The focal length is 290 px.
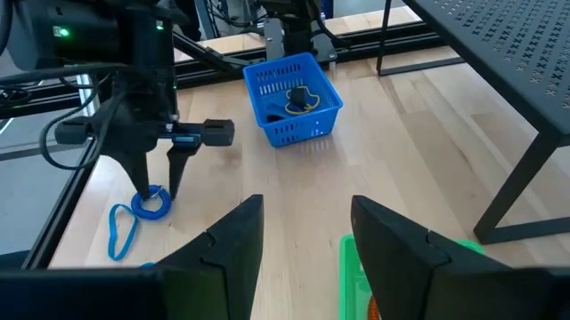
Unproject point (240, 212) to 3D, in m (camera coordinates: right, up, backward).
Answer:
(-0.013, -0.016, -0.087)

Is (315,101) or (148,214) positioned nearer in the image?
(148,214)

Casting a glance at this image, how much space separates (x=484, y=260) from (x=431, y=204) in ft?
0.962

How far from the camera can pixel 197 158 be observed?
16.72 inches

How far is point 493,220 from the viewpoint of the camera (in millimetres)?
260

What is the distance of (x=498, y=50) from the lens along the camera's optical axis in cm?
24.6

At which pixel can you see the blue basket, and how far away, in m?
[294,98], 0.450 m

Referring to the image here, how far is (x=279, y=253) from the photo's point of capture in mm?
312

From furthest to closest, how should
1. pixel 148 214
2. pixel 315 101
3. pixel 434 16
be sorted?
pixel 315 101 → pixel 148 214 → pixel 434 16

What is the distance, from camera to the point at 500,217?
0.824 ft

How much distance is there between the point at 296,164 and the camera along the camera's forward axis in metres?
0.392

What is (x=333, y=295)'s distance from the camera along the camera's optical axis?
0.277 meters

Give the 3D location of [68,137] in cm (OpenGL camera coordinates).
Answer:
(-22.1, 2.1, -29.4)

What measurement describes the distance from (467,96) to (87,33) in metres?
0.484

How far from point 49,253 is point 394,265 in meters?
0.430

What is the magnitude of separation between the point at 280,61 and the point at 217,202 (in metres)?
0.246

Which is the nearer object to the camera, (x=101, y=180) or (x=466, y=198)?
(x=466, y=198)

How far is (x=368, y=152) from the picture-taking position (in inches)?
15.36
